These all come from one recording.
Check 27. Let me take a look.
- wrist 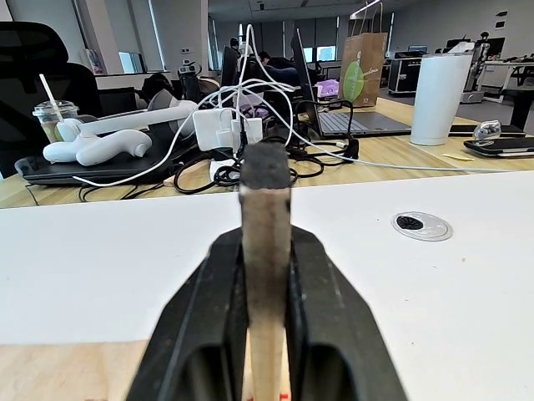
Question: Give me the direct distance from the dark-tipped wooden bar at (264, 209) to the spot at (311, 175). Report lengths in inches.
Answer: Roughly 15.8 in.

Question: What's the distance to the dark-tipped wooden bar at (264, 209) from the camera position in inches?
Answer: Roughly 2.5 in.

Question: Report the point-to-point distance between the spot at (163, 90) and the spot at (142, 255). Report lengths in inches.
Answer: Roughly 18.8 in.

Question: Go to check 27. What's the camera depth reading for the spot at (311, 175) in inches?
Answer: Roughly 17.7 in.

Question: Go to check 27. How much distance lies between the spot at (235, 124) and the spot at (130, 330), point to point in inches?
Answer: Roughly 15.3 in.

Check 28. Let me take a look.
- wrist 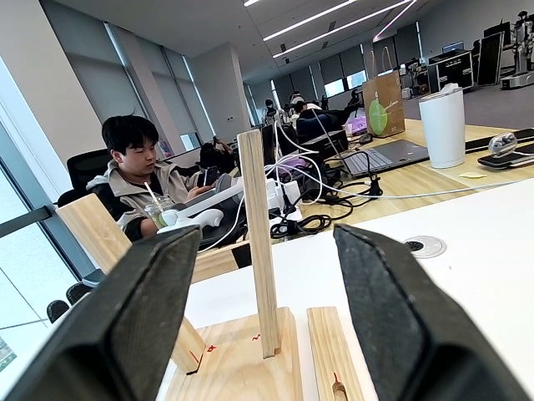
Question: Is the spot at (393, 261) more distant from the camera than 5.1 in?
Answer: No.

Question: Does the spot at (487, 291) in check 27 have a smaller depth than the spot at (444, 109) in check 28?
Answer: Yes.

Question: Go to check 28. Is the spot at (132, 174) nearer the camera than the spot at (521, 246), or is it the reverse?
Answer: The spot at (521, 246).

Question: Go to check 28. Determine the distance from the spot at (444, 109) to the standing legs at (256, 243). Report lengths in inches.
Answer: Roughly 23.8 in.

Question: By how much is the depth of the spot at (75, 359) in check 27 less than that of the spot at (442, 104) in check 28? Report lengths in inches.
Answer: 16.7 in.

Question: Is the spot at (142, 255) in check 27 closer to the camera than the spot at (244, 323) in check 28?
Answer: Yes.

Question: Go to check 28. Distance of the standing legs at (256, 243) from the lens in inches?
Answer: Roughly 8.8 in.

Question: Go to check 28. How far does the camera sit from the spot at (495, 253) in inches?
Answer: Roughly 12.4 in.

